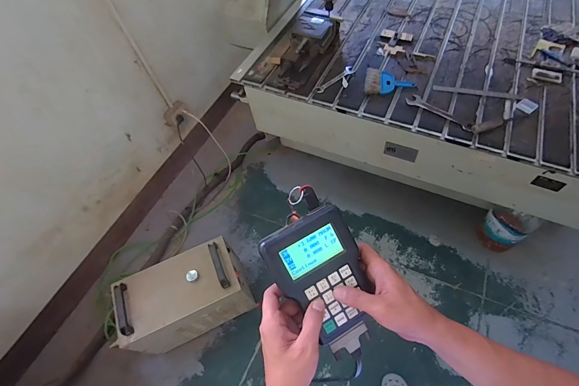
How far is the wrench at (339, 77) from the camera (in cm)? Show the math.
Edges: (316, 93), (352, 66)
True size across the line of sight ≈ 17.6 cm
Apparent size = √((352 − 316)² + (93 − 66)²) = 45 px
Focal length ≈ 310 px
Depth = focal length × true size ÷ apparent size = 310 × 17.6 ÷ 45 = 121.2 cm
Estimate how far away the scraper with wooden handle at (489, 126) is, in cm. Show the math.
Edges: (472, 134), (535, 102)
True size across the line of sight ≈ 24.6 cm
Apparent size = √((535 − 472)² + (134 − 102)²) = 71 px
Depth = focal length × true size ÷ apparent size = 310 × 24.6 ÷ 71 = 107.4 cm
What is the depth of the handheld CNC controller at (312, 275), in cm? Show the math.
Edges: (287, 224), (349, 329)
True size across the line of sight ≈ 15.1 cm
Apparent size = √((349 − 287)² + (329 − 224)²) = 122 px
Depth = focal length × true size ÷ apparent size = 310 × 15.1 ÷ 122 = 38.4 cm
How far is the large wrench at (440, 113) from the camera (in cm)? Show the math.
Edges: (405, 97), (473, 127)
True size across the line of sight ≈ 26.1 cm
Apparent size = √((473 − 405)² + (127 − 97)²) = 74 px
Depth = focal length × true size ÷ apparent size = 310 × 26.1 ÷ 74 = 109.3 cm
